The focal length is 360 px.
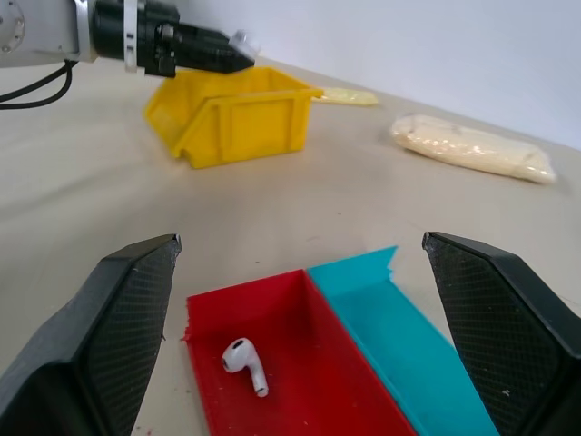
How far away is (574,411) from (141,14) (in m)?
0.348

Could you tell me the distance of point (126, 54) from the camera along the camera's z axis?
303 millimetres

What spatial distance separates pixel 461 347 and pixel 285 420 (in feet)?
0.414

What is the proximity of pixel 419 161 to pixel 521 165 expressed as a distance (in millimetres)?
121

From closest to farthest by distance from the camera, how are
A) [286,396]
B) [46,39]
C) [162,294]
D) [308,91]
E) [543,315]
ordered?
[543,315], [162,294], [286,396], [46,39], [308,91]

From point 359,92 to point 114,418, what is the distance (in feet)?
2.276

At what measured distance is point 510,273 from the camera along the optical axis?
0.227 ft

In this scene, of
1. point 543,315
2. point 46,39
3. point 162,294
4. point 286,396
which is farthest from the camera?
point 46,39

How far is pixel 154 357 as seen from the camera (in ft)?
0.266

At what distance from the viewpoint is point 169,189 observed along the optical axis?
356 millimetres

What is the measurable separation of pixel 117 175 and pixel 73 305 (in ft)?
1.114

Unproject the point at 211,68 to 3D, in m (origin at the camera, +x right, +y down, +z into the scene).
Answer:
(-0.069, -0.142, 0.342)

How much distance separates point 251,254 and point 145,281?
0.205m

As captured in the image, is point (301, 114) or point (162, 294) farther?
point (301, 114)

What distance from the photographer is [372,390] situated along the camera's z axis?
0.163 meters

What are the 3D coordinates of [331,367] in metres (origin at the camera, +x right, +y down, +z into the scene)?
(0.027, 0.085, 0.201)

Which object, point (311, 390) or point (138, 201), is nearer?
point (311, 390)

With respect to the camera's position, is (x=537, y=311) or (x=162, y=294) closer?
(x=537, y=311)

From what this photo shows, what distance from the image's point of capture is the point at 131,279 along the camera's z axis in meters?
0.070

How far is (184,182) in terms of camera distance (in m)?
0.370

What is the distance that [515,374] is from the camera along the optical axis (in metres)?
0.065

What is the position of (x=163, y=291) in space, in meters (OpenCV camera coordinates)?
(-0.030, 0.018, 0.089)

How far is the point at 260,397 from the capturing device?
0.187 m
